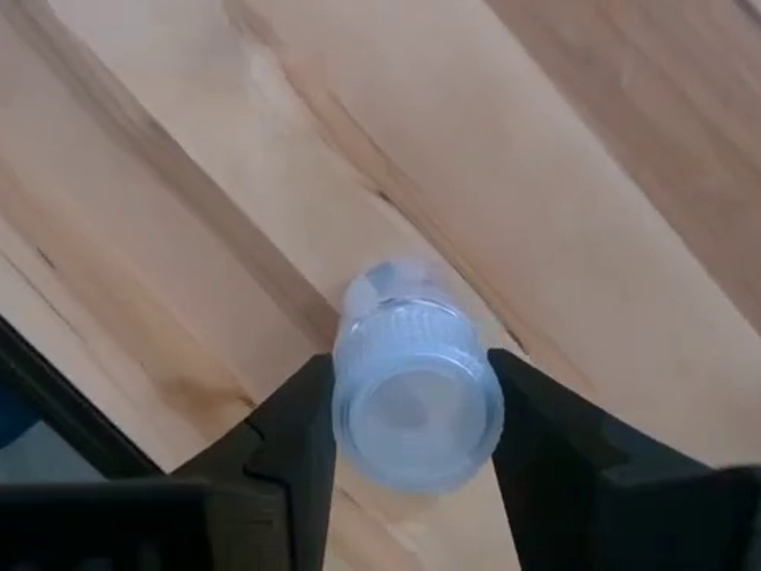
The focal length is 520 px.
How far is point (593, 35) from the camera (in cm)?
12.9
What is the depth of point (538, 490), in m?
0.075
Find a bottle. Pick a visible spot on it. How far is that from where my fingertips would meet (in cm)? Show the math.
Where the fingertips would meet: at (411, 373), depth ≈ 10.9 cm
Bottle: at (417, 405), depth ≈ 8.6 cm
Forward = object depth − fingertip depth = 8.6 − 10.9 = -2.3 cm
Right of the fingertips ≈ -0.1 cm
Down from the fingertips ≈ 0.1 cm
Total distance = √(forward² + right² + down²) = √((-2.3)² + (-0.1)² + 0.1²) = 2.3 cm
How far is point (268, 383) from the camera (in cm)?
17.2
